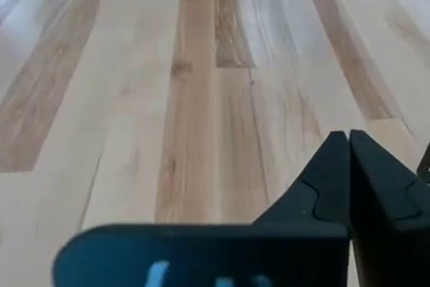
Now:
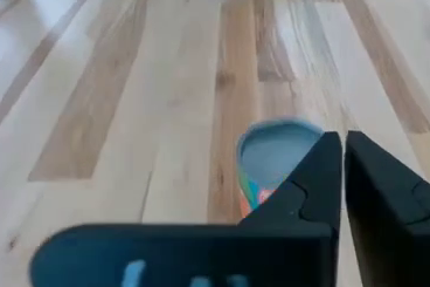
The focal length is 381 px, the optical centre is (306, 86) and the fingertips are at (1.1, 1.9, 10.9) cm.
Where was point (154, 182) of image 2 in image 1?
[101, 173]
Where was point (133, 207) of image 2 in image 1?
[78, 201]
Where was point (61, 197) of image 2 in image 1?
out of view
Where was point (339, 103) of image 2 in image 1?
[299, 91]
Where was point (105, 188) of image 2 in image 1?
[47, 180]
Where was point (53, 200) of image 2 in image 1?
out of view
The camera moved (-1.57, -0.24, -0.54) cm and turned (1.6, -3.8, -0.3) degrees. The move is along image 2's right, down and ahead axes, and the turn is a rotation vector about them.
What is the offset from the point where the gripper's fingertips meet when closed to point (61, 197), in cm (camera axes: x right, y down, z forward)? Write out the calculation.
Same point in image 1: out of view, so can't triangulate
Estimated depth ≈ 26.8 cm
Right of the camera ≈ -17.5 cm
Down from the camera ≈ 7.9 cm
From the fingertips = (right, down, depth) - fingertips = (-17.5, 7.9, 26.8) - (1.1, 1.9, 10.9) = (-18.6, 6.0, 15.9) cm
If I closed now, would that point be between the fingertips? no
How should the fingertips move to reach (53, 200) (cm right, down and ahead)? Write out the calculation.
Same point in image 1: out of view, so can't triangulate
Estimated depth ≈ 26.5 cm
Right of the camera ≈ -17.9 cm
Down from the camera ≈ 8.1 cm
From the fingertips = (right, down, depth) - fingertips = (-17.9, 8.1, 26.5) - (1.1, 1.9, 10.9) = (-19.0, 6.2, 15.6) cm
If I closed now, would that point be between the fingertips? no
